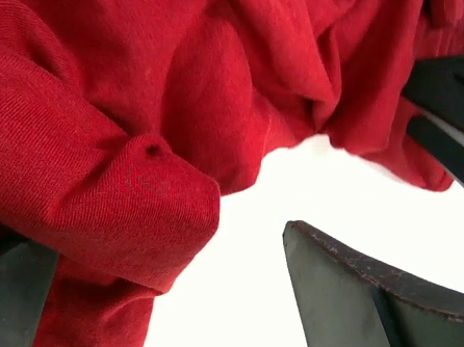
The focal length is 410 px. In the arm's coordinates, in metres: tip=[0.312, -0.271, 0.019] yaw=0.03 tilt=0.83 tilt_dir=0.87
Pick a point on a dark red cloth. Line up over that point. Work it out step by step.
Dark red cloth: at (66, 86)
Where the gripper would land: (150, 219)
Offset right in the image ≈ -0.033 m
Offset up in the image ≈ 0.052 m
Image right, in the arm's axes = (cos(yaw), sin(yaw)) = (cos(0.03), sin(0.03)) = (1.000, 0.030)
Image up, in the arm's axes = (-sin(yaw), cos(yaw)) = (-0.030, 1.000)
Move = offset right * image right + offset up * image up = -0.033 * (1.000, 0.030) + 0.052 * (-0.030, 1.000) = (-0.035, 0.051) m
New position = tip + move = (0.312, -0.271) + (-0.035, 0.051) = (0.277, -0.220) m
Length of the move = sqrt((-0.035)^2 + 0.051^2) = 0.062 m
Lined up to begin with (within 0.02 m)? 0.062 >= 0.02, so no
